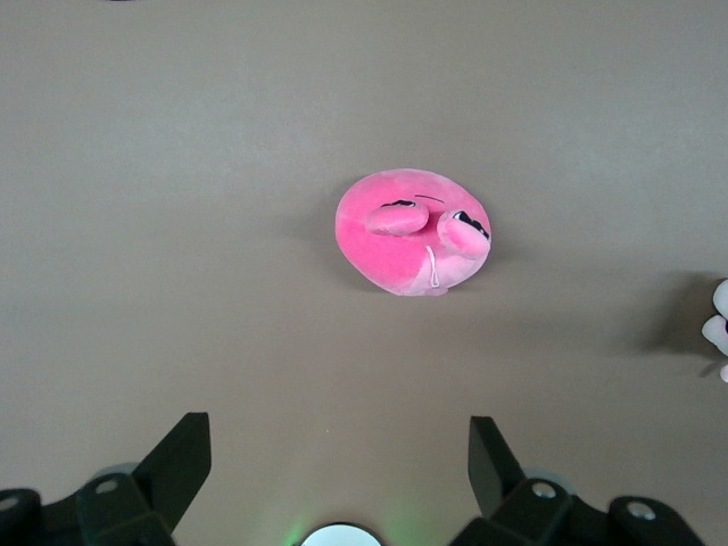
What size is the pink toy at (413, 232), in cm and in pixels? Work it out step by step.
Real span ≈ 14.4 cm
Edge pixels: (413, 170), (413, 295)
Apparent span = 295 - 170 = 125 px
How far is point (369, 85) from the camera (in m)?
0.56
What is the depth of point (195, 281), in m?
0.62
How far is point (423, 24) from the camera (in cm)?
54.3
